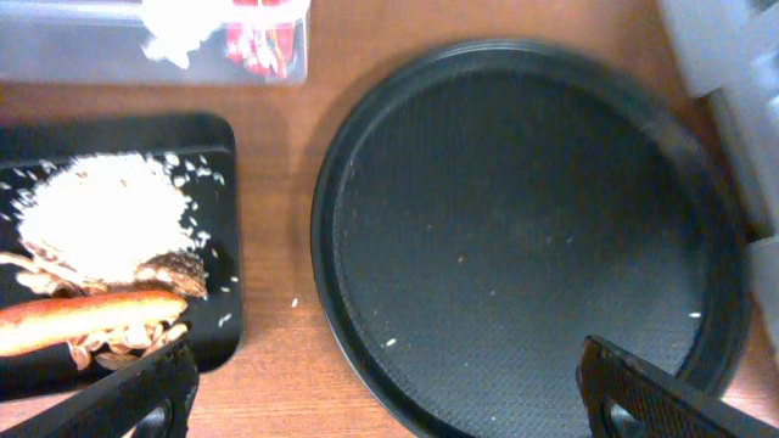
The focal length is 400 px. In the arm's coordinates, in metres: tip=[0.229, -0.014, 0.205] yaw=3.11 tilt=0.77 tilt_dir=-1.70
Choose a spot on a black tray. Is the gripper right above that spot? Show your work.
Black tray: pixel (39, 372)
Going straight down, the gripper lands at: (363, 350)
Offset right in the image ≈ -0.223 m
Offset up in the image ≈ -0.017 m
Image right, in the arm's axes = (cos(yaw), sin(yaw)) = (cos(3.11), sin(3.11)) = (-1.000, 0.032)
Image up, in the arm's axes = (-sin(yaw), cos(yaw)) = (-0.032, -1.000)
Move = offset right × image right + offset up × image up = -0.223 × (-1.000, 0.032) + (-0.017) × (-0.032, -1.000) = (0.224, 0.010) m
Goal = tip + move = (0.229, -0.014) + (0.224, 0.010) = (0.453, -0.004) m
Distance to move = √(0.224² + 0.010²) = 0.224 m
Lined up (within 0.02 m)? 0.224 ≥ 0.02, so no
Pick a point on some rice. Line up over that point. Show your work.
Rice: pixel (101, 213)
Going straight down, the gripper lands at: (363, 350)
Offset right in the image ≈ -0.200 m
Offset up in the image ≈ 0.096 m
Image right, in the arm's axes = (cos(yaw), sin(yaw)) = (cos(3.11), sin(3.11)) = (-1.000, 0.032)
Image up, in the arm's axes = (-sin(yaw), cos(yaw)) = (-0.032, -1.000)
Move = offset right × image right + offset up × image up = -0.200 × (-1.000, 0.032) + 0.096 × (-0.032, -1.000) = (0.197, -0.102) m
Goal = tip + move = (0.229, -0.014) + (0.197, -0.102) = (0.426, -0.116) m
Distance to move = √(0.197² + (-0.102)²) = 0.222 m
Already lined up (within 0.02 m)? 0.222 ≥ 0.02, so no
